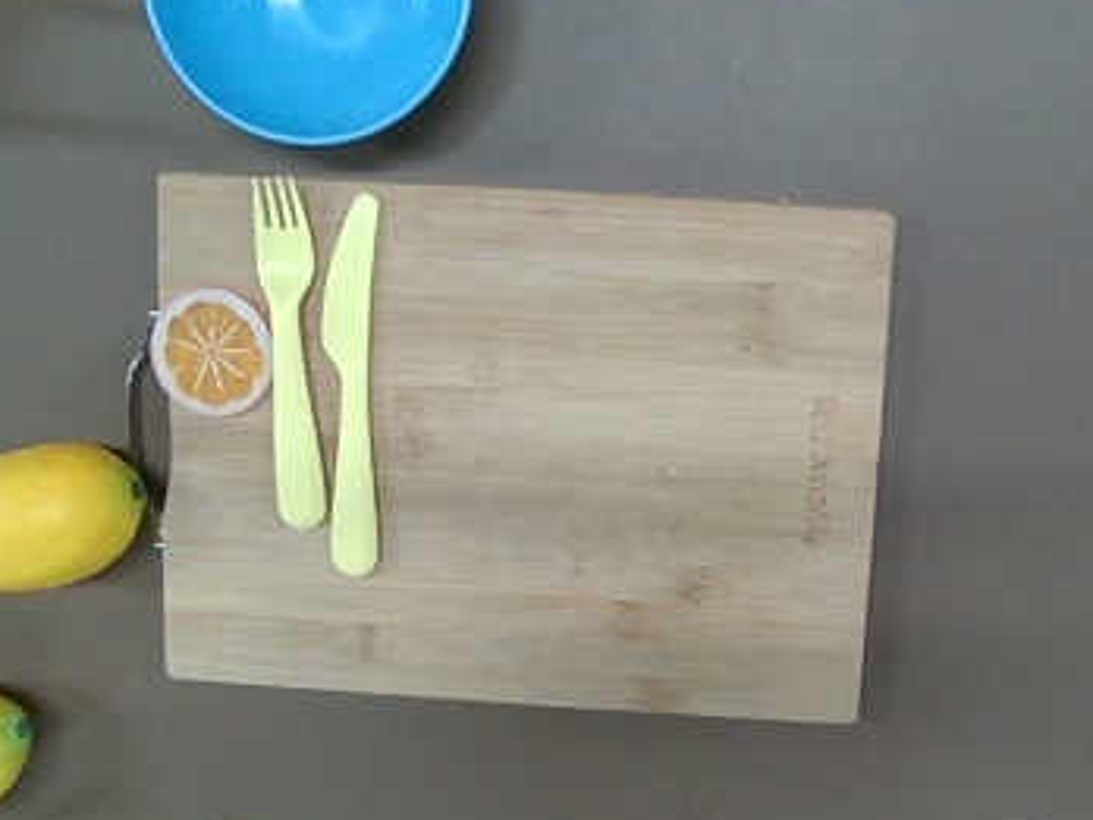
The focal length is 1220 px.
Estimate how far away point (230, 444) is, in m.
0.557
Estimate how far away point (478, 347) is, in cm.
54.6
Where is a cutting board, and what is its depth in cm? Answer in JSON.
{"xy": [626, 388], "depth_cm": 54.6}
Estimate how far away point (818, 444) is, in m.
0.548
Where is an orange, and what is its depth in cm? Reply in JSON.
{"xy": [208, 340], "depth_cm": 54.6}
